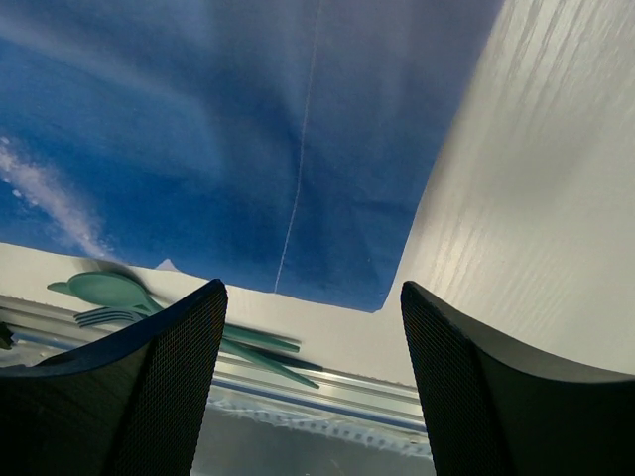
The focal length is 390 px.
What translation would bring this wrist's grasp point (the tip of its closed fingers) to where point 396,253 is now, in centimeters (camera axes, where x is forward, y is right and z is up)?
(1.8, 3.6, 1.1)

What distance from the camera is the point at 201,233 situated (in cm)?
16.3

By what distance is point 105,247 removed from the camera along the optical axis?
0.172 m

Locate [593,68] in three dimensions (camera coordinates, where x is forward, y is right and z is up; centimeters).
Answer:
(10.9, 7.8, 4.8)

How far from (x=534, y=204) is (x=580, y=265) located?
4.1 cm

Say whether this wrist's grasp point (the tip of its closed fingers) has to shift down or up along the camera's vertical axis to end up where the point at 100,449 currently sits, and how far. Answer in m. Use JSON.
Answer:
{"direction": "down", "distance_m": 0.019}

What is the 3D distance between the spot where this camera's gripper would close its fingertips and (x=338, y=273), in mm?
27

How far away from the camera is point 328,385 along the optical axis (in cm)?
29.5

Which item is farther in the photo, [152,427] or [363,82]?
[363,82]

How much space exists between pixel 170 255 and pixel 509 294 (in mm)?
158

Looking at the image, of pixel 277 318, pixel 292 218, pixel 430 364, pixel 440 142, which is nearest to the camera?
pixel 430 364

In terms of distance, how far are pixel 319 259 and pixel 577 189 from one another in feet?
0.331

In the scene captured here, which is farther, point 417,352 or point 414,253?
point 414,253

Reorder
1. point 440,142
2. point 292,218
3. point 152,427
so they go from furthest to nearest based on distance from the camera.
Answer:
point 292,218 > point 440,142 > point 152,427

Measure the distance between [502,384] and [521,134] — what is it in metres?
0.091

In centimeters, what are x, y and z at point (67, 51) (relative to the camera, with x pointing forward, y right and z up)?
(11.7, -7.7, 5.7)

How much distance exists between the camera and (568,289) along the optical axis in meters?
0.174

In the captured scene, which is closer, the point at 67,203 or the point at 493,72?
the point at 493,72

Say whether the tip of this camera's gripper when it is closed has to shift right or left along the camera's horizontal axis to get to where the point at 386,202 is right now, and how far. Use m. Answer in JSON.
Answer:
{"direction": "right", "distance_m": 0.029}

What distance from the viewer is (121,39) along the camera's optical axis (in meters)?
0.114

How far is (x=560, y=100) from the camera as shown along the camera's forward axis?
11.7 cm

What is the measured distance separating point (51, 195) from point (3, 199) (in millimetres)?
24

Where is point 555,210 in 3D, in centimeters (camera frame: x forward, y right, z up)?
(14.5, 8.9, 1.0)

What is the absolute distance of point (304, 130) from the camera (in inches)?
5.22

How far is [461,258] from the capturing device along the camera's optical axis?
0.570 feet

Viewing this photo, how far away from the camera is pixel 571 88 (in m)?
0.114
